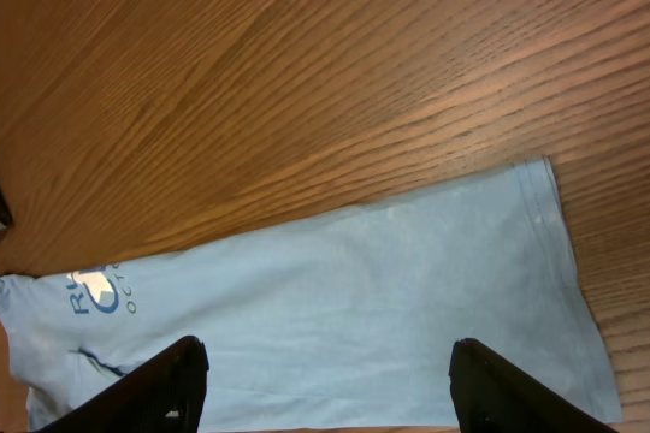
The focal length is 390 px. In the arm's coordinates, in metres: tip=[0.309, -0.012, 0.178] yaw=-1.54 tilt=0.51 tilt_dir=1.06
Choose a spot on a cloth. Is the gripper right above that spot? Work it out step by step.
Cloth: pixel (329, 301)
Spot straight below the gripper: (450, 225)
Gap right in the image ≈ -0.090 m
Gap up in the image ≈ -0.070 m
Image right, in the arm's axes = (cos(yaw), sin(yaw)) = (cos(-1.54), sin(-1.54)) = (0.031, -1.000)
Image up, in the arm's axes = (-sin(yaw), cos(yaw)) = (1.000, 0.031)
Move = gap right × image right + gap up × image up = -0.090 × (0.031, -1.000) + (-0.070) × (1.000, 0.031) = (-0.073, 0.088) m
Goal = tip + move = (0.309, -0.012) + (-0.073, 0.088) = (0.236, 0.076) m
Distance to move = √((-0.073)² + 0.088²) = 0.114 m
Lined up (within 0.02 m)? 0.114 ≥ 0.02, so no
